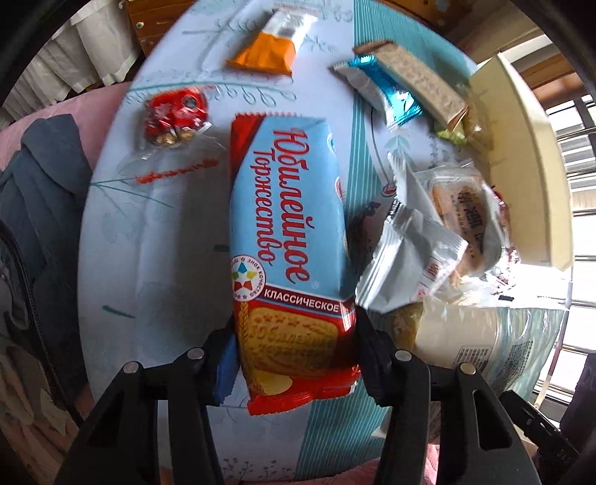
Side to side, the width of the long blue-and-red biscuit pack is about 5.3 cm.
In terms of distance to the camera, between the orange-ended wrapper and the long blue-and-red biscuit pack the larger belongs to the orange-ended wrapper.
